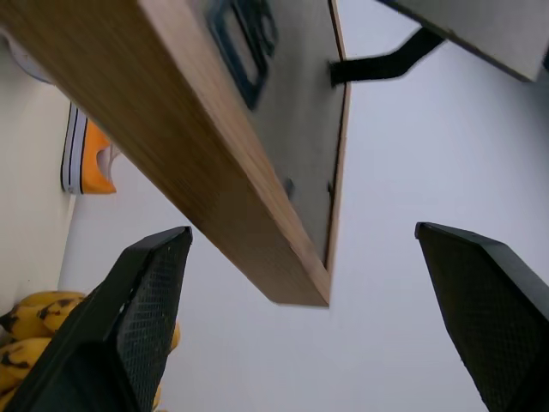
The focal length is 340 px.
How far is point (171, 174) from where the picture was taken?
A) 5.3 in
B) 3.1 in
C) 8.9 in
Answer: B) 3.1 in
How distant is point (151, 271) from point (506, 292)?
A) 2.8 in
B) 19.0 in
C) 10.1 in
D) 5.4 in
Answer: A) 2.8 in
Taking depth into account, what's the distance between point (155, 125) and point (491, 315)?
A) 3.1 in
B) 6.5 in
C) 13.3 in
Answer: A) 3.1 in
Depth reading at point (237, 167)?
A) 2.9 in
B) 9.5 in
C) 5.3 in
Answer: A) 2.9 in
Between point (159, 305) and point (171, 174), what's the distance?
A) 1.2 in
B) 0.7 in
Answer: A) 1.2 in
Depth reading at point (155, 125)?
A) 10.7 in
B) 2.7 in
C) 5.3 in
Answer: B) 2.7 in
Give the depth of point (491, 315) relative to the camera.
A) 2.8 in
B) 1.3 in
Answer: A) 2.8 in
